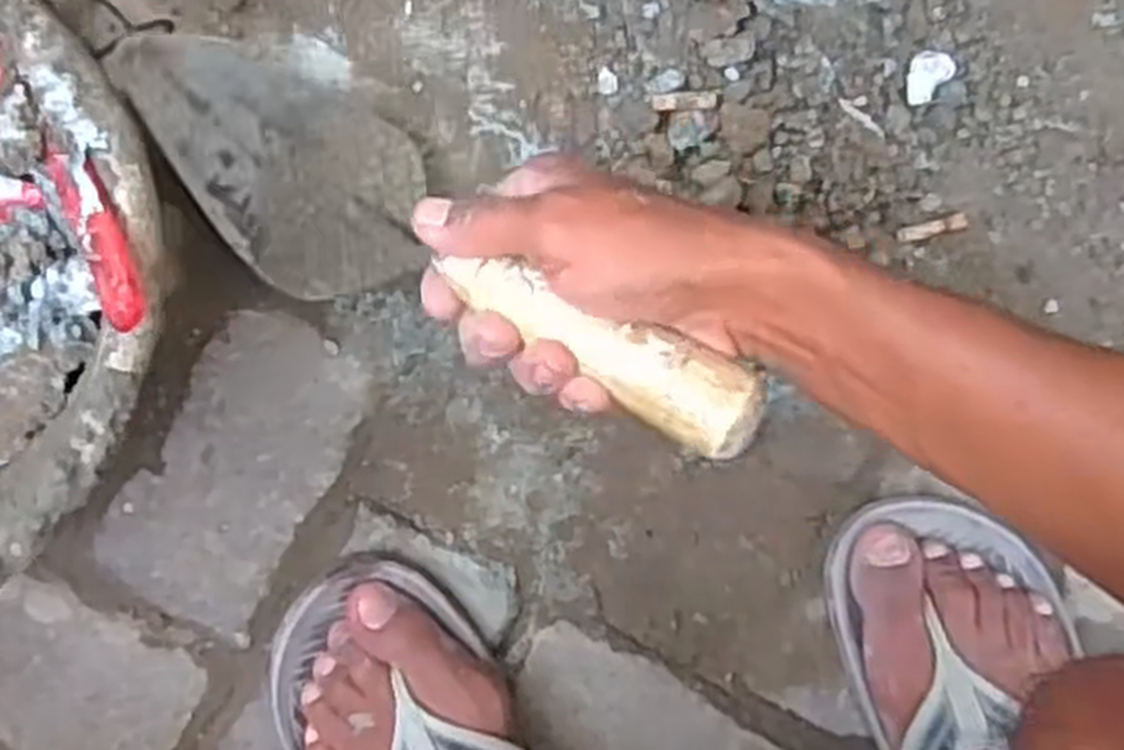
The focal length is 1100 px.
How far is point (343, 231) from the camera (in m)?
0.42
